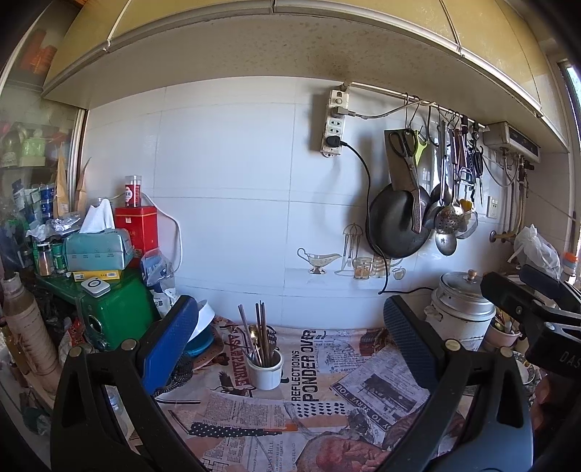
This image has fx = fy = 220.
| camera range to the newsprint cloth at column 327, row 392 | 47.7cm |
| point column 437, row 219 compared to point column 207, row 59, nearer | Point column 207, row 59 |
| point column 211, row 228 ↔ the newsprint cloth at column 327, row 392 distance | 57.6cm |
